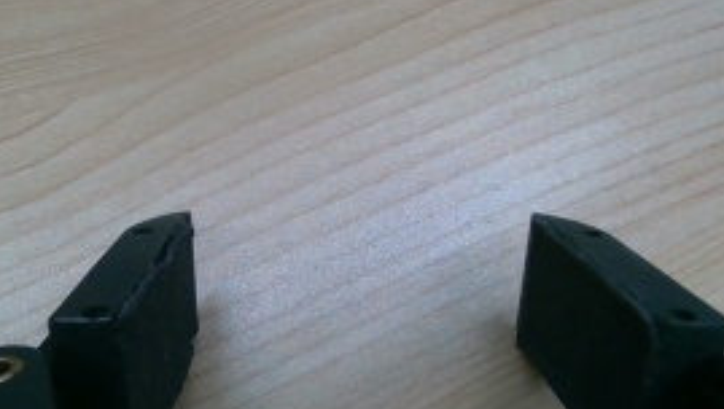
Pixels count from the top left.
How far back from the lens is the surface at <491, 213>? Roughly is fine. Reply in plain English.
0.12 m from the camera.

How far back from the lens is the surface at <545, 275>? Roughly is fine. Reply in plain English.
0.09 m from the camera.

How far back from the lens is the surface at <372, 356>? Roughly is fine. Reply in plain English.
0.10 m from the camera.

